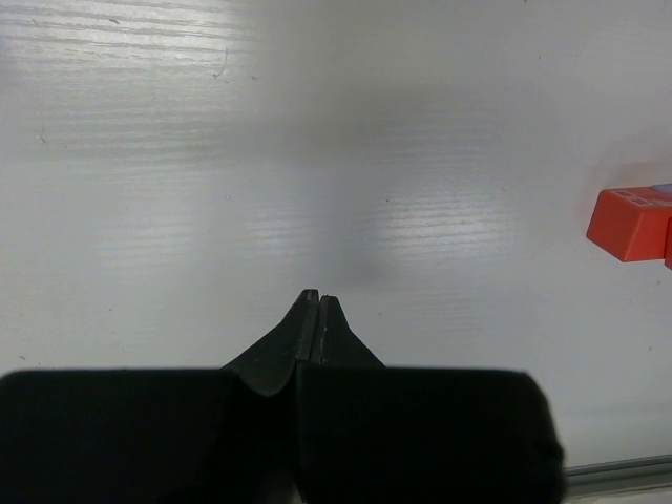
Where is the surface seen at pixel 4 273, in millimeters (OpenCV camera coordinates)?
(-160, 8, 197)

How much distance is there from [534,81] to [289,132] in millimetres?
116

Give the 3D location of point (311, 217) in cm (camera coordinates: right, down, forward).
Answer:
(-1.2, -1.9, 20.6)

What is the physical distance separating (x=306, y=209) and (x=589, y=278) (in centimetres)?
18.4

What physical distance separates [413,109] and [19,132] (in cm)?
16.8

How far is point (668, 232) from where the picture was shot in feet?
0.68

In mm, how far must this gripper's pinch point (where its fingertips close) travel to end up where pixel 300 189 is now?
70

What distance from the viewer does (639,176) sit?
0.22m

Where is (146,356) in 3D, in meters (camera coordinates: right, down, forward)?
(-0.108, 0.057, 0.233)

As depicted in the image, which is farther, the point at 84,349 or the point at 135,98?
the point at 84,349

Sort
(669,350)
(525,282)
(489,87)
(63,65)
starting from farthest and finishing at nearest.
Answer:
(669,350) → (525,282) → (489,87) → (63,65)

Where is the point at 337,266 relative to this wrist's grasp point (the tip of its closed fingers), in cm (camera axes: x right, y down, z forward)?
(0.7, -1.1, 7.3)

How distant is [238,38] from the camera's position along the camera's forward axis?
0.536 ft

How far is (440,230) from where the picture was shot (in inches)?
8.71

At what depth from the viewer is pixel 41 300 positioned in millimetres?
206

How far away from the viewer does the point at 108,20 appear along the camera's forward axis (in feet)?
0.51

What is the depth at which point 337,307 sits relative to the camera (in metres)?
0.13

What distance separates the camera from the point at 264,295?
0.22 meters

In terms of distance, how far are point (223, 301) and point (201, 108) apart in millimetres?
100

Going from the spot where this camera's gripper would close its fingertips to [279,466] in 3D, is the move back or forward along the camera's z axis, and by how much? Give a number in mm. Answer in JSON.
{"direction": "back", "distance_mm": 85}

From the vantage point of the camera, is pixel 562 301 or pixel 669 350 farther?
pixel 669 350

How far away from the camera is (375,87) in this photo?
180 millimetres

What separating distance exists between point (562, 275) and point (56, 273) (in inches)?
11.01

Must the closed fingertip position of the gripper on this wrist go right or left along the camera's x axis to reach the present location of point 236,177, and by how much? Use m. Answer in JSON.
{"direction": "left", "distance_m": 0.040}

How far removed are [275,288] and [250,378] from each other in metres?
0.15

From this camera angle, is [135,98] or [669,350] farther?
[669,350]

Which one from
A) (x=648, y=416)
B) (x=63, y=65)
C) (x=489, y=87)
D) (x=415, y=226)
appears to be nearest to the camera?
(x=63, y=65)
